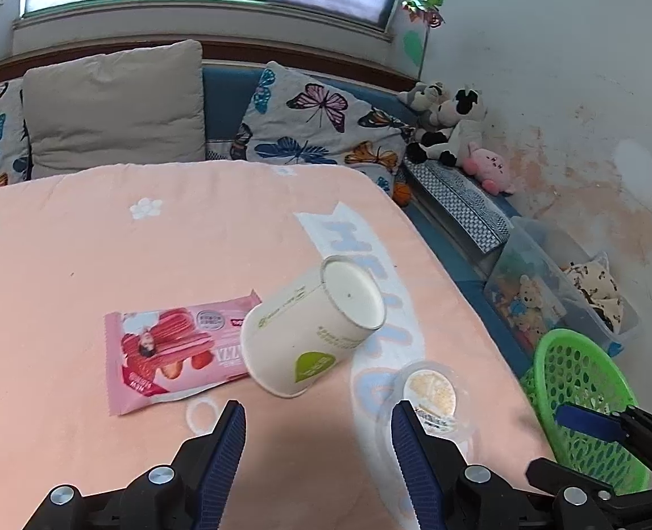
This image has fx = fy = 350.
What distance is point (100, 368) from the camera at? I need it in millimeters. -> Roughly 205 millimeters.
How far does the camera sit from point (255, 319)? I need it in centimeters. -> Roughly 22.9 centimeters.
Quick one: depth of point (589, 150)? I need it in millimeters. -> Roughly 834 millimeters.
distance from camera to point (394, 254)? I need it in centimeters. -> Roughly 41.5 centimeters.
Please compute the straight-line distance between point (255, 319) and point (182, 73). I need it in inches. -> Roughly 38.0 inches.
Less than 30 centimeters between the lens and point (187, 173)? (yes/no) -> No.
